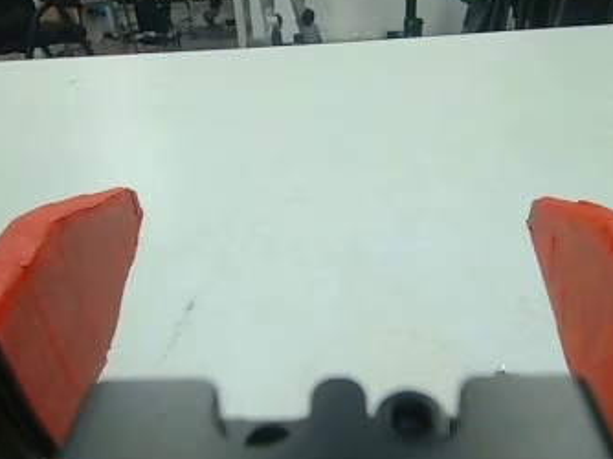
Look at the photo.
- Quick one: depth of point column 175, row 21? Roughly is fine.
- approximately 153 inches
- How far is point column 353, row 230 away from point column 206, row 100? Roughly is fine.
- approximately 10 inches
- Say which is more distant from the camera: point column 456, row 21 or point column 206, row 100.
- point column 456, row 21
- Please report the distance between the lens and point column 13, row 32. Roughly is fine.
- approximately 94 inches
- Hey, which is nearer the camera, point column 87, row 175 or point column 353, row 230?
- point column 353, row 230
